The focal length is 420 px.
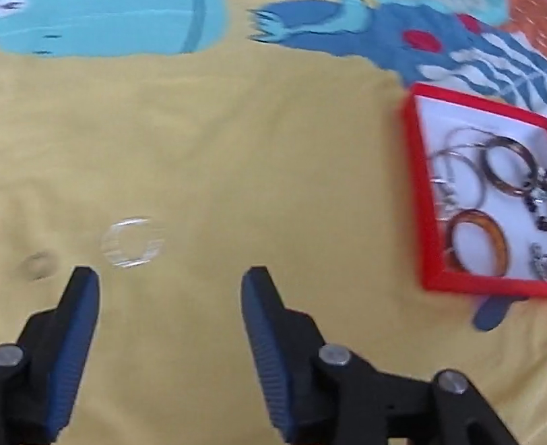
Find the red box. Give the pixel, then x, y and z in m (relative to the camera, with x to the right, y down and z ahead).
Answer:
(507, 288), at (0.205, 0.062, 0.314)

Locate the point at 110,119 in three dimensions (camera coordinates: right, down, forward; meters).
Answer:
(-0.149, -0.095, 0.352)

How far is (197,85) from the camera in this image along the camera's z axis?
0.392m

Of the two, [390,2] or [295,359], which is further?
[390,2]

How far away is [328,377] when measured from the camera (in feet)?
0.268

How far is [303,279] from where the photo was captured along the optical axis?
31.0 cm

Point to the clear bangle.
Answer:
[135, 241]

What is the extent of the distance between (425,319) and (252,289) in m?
0.238

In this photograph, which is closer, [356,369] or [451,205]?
[356,369]

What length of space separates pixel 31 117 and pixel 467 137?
0.456 meters

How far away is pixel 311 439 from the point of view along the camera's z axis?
7.6cm

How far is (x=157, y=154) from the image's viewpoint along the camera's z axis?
0.342 m

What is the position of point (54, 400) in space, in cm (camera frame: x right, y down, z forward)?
(-4.0, 3.7, 6.8)

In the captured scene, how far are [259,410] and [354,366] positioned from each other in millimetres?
197

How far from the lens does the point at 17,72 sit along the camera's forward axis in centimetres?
36.5

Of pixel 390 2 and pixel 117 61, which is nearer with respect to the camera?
pixel 117 61

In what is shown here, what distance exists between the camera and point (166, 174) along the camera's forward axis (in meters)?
0.334

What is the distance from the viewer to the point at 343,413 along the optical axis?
72mm

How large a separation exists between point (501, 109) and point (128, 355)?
44.4 cm
